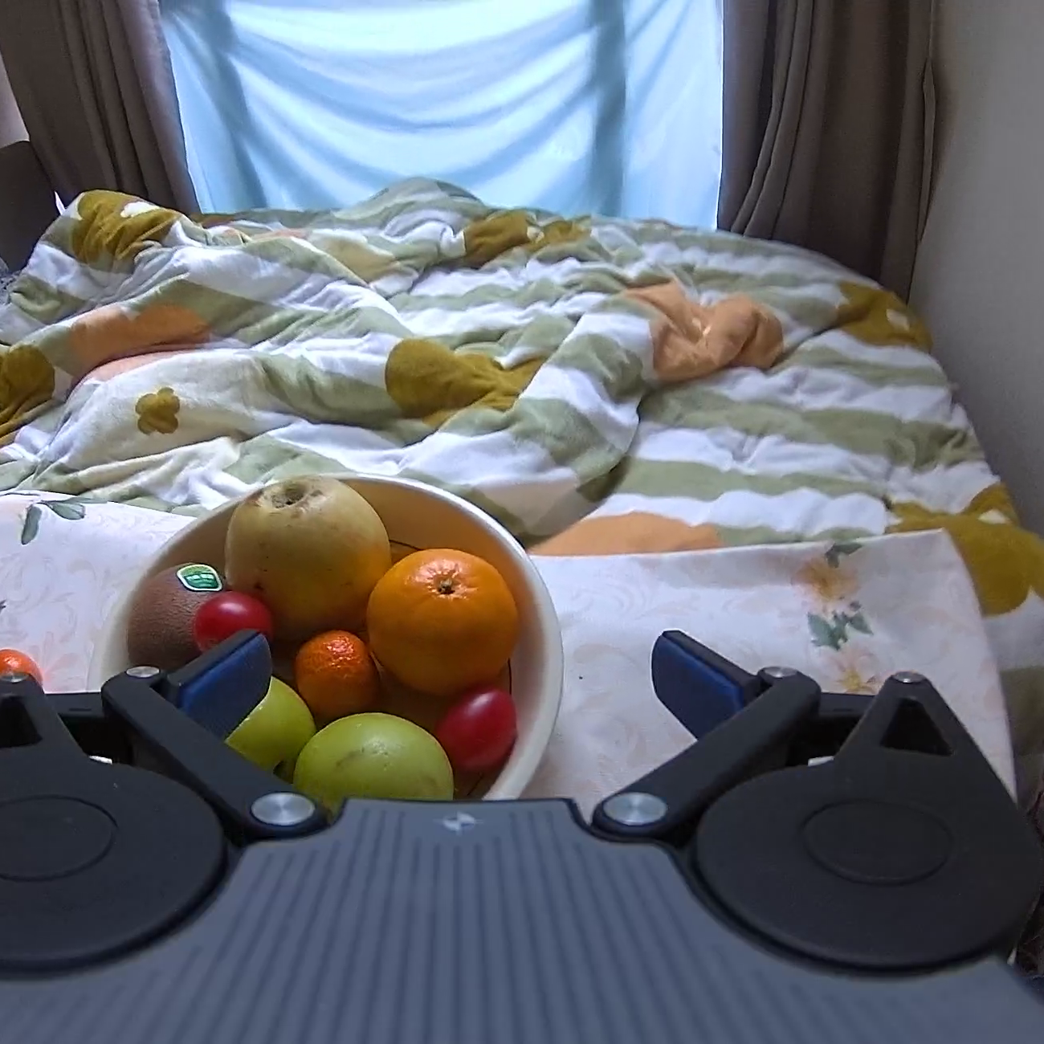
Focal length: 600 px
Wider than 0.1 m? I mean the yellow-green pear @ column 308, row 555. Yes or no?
no
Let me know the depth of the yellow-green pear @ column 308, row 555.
22.7 cm
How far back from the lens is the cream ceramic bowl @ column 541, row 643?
21.7 cm
